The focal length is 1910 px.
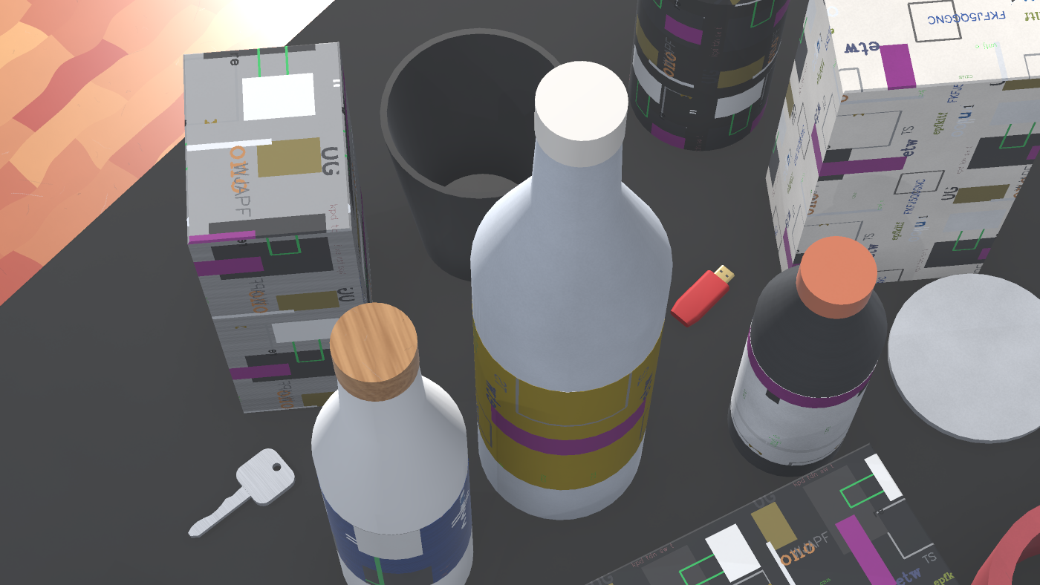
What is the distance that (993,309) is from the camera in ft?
2.988

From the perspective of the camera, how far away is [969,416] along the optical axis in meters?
0.886

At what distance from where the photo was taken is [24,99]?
1741 mm

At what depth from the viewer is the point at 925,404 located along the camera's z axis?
88.9cm

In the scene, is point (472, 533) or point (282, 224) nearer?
point (282, 224)

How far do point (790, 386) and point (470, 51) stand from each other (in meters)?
0.212

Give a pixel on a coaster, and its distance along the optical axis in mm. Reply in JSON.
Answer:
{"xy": [969, 357], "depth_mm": 900}

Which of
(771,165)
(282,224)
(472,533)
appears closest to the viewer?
(282,224)

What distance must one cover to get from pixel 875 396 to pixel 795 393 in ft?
0.376

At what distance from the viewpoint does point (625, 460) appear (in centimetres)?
83.1

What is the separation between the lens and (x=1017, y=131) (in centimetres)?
79.8

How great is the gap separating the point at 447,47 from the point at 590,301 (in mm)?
214

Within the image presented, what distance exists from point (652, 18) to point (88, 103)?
0.982 metres

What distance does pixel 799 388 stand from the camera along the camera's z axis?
78.8cm

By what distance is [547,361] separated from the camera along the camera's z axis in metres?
0.709

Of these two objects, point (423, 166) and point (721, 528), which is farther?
point (423, 166)

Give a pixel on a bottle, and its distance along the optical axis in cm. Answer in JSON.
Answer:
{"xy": [392, 459], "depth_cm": 70.1}

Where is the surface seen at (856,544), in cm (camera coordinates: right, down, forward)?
(13.5, 10.2, 77.0)

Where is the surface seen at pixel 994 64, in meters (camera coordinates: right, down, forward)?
(0.189, -0.091, 0.762)
